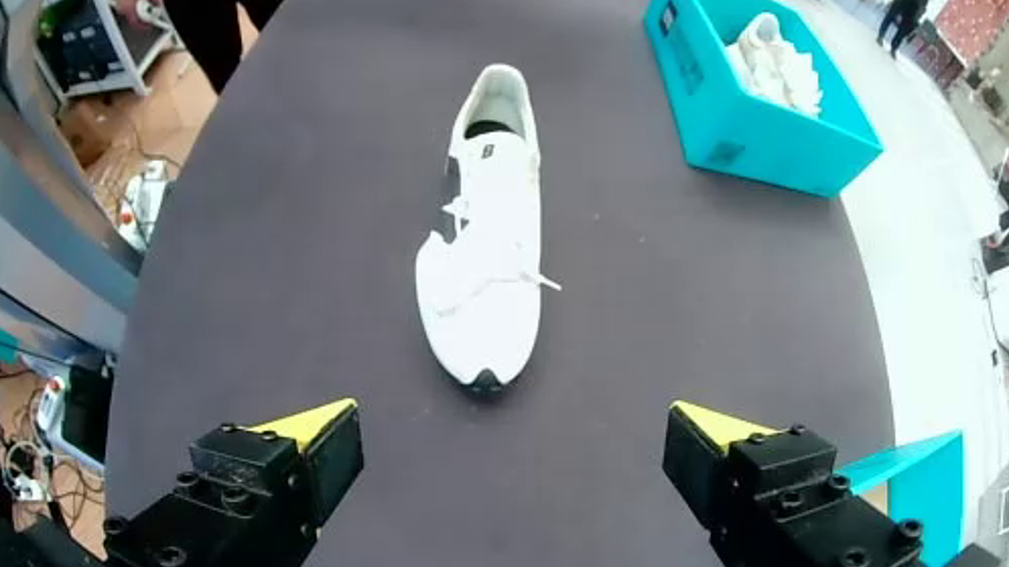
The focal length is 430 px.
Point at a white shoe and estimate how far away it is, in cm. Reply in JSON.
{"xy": [478, 263], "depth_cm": 33.2}
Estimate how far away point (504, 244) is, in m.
0.337
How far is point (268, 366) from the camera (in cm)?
33.2
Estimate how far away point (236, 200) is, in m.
0.398
